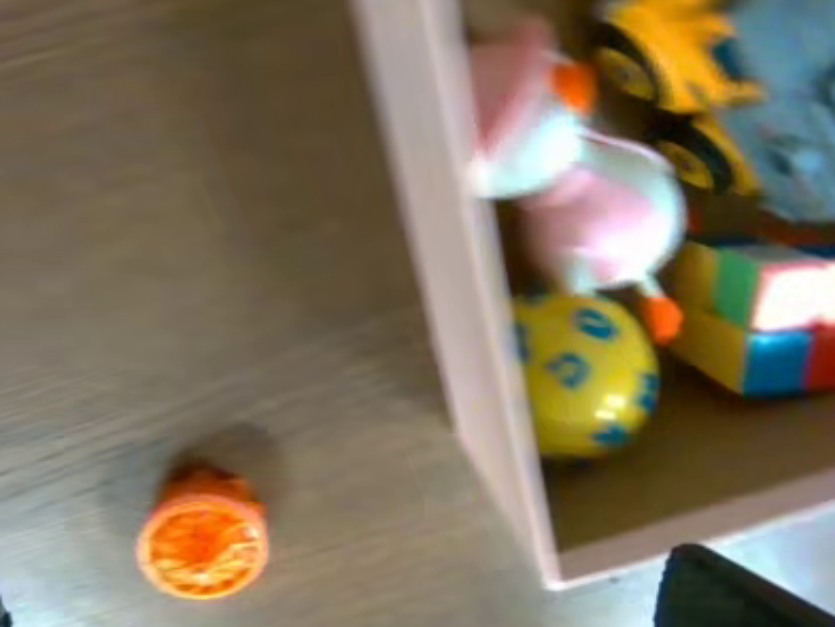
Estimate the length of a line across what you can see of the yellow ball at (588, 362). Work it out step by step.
Actual size ≈ 5.6 cm
Endpoints: (575, 296), (606, 452)
Apparent size = √((606 − 575)² + (452 − 296)²) = 159 px
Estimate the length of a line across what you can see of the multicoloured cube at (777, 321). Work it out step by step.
Actual size ≈ 5.3 cm
Endpoints: (773, 393), (782, 247)
Apparent size = √((782 − 773)² + (393 − 247)²) = 146 px
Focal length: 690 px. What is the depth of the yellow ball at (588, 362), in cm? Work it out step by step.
Distance from the camera = focal length × actual size / apparent size = 690 × 5.6 / 159 = 24.3 cm
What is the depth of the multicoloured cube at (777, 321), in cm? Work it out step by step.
Distance from the camera = focal length × actual size / apparent size = 690 × 5.3 / 146 = 25.0 cm
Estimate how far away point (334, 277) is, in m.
0.276
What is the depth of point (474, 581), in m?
0.336
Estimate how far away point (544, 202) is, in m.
0.231
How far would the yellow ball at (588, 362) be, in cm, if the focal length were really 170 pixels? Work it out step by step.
Distance from the camera = focal length × actual size / apparent size = 170 × 5.6 / 159 = 6.0 cm
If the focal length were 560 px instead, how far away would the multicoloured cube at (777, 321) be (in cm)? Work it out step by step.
Distance from the camera = focal length × actual size / apparent size = 560 × 5.3 / 146 = 20.3 cm
